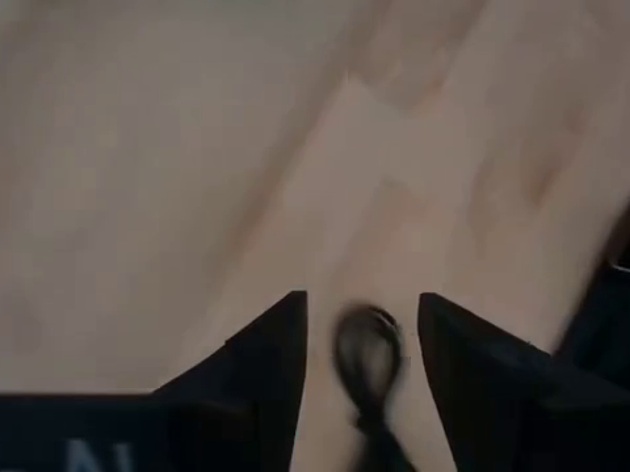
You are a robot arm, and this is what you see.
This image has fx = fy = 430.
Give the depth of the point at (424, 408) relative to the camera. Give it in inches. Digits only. 10.0
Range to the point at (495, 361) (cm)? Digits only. 6.7
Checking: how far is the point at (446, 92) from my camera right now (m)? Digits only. 0.241
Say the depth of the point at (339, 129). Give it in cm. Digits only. 23.0
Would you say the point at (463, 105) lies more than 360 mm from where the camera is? no
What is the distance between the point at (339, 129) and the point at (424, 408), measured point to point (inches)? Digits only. 6.8
